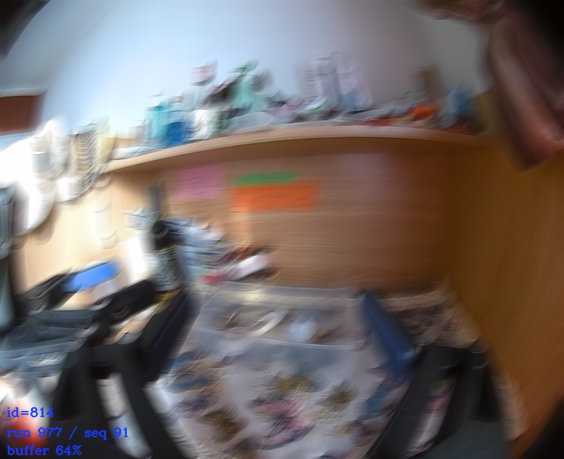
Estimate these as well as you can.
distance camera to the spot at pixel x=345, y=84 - 36.3 cm.
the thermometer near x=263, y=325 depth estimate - 36.9 cm.
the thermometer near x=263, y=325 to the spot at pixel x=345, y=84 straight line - 50.8 cm.
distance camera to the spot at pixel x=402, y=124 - 21.5 cm.
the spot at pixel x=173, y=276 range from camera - 41.4 cm.
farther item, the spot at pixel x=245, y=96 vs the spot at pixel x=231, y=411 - The spot at pixel x=245, y=96.
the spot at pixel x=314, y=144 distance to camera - 32.7 cm.
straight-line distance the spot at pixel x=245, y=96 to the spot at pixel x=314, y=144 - 20.0 cm.
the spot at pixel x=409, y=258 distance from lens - 45.4 cm.
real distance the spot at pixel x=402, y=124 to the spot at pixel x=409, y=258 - 35.0 cm.
